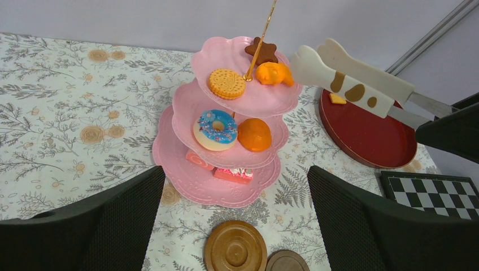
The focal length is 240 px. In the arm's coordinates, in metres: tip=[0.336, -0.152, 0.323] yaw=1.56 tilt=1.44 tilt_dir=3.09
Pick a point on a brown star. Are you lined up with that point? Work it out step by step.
Brown star: at (266, 56)
Where the gripper would land, going straight down: (184, 243)
Gap right in the picture ≈ 0.067 m
Gap up in the picture ≈ 0.224 m
Picture right, in the arm's axes = (cos(yaw), sin(yaw)) = (cos(1.56), sin(1.56)) = (0.011, 1.000)
Picture up, in the arm's axes = (-sin(yaw), cos(yaw)) = (-1.000, 0.011)
Move = gap right × picture right + gap up × picture up = 0.067 × (0.011, 1.000) + 0.224 × (-1.000, 0.011) = (-0.223, 0.069) m
Goal = tip + move = (0.336, -0.152) + (-0.223, 0.069) = (0.113, -0.083) m
Length of the move = √((-0.223)² + 0.069²) = 0.233 m
Lined up (within 0.02 m)? 0.233 ≥ 0.02, so no
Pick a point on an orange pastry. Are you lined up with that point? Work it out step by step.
Orange pastry: at (273, 73)
Where the gripper would land, going straight down: (184, 243)
Gap right in the picture ≈ 0.074 m
Gap up in the picture ≈ 0.191 m
Picture right, in the arm's axes = (cos(yaw), sin(yaw)) = (cos(1.56), sin(1.56)) = (0.011, 1.000)
Picture up, in the arm's axes = (-sin(yaw), cos(yaw)) = (-1.000, 0.011)
Move = gap right × picture right + gap up × picture up = 0.074 × (0.011, 1.000) + 0.191 × (-1.000, 0.011) = (-0.190, 0.076) m
Goal = tip + move = (0.336, -0.152) + (-0.190, 0.076) = (0.146, -0.076) m
Length of the move = √((-0.190)² + 0.076²) = 0.205 m
Lined up (within 0.02 m)? 0.205 ≥ 0.02, so no
